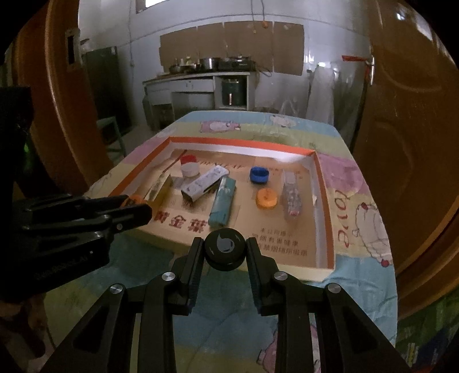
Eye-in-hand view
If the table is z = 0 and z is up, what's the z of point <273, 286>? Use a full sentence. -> Relative to the table, the height of point <273, 286> is 9.2 cm.
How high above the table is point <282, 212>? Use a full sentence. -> Relative to the table, the height of point <282, 212> is 0.0 cm.
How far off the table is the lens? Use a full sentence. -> The lens's height over the table is 17.4 cm.
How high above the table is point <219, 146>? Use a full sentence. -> Relative to the table, the height of point <219, 146> is 1.7 cm.
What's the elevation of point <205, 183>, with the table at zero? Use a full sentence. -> Point <205, 183> is 1.6 cm above the table.
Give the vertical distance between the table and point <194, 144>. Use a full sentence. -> Relative to the table, the height of point <194, 144> is 1.7 cm.
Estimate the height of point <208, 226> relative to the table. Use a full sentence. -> Point <208, 226> is 0.0 cm above the table.
